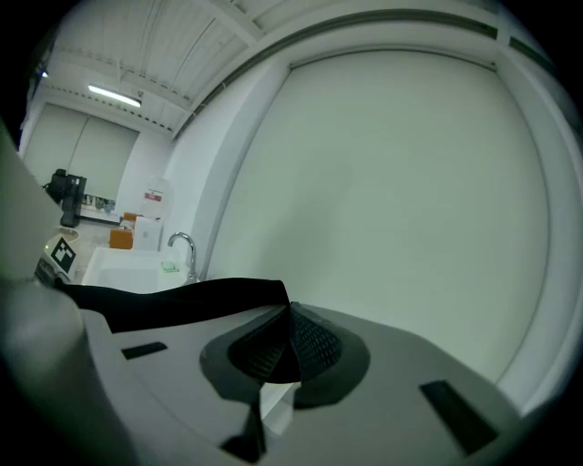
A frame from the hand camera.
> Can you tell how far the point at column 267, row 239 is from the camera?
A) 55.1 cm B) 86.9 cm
A)
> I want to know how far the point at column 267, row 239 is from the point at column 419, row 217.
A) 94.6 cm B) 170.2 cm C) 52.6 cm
C)
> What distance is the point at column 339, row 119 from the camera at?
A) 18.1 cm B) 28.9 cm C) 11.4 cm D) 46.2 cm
D)
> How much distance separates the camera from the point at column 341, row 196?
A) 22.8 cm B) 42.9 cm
B)
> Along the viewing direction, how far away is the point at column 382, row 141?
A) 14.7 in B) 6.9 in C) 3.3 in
A)
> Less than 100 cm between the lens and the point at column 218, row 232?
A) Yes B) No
A)
